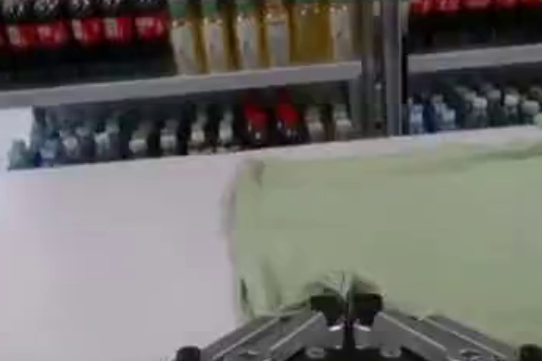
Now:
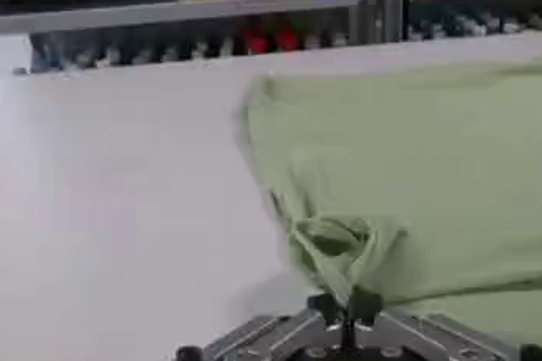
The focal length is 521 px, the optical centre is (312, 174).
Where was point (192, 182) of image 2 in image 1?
[156, 314]
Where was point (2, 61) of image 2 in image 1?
[2, 134]
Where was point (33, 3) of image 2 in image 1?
[35, 79]
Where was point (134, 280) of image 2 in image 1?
out of view
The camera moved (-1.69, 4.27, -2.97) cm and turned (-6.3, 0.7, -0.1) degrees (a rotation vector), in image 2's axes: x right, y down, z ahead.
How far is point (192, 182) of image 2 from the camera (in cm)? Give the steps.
Same point in image 1: (156, 314)
Lens distortion: small
With the camera's turn undone = (156, 314) rotated by (6.3, -0.7, 0.1) degrees = (153, 254)
Parallax in y = 254 - 182 = 72 px
Pixels from centre = 254 - 174 = 80 px
Depth = (focal length * move down - pixels from centre * move ahead) / parallax = (521 * 4.27 - 80 * (-2.97)) / 72 = (2224.67 - (-237.6)) / 72 = 2462.27 / 72 = 34.2 cm
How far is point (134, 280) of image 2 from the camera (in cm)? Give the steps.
Same point in image 1: out of view, so can't triangulate
Depth ≈ 25.4 cm
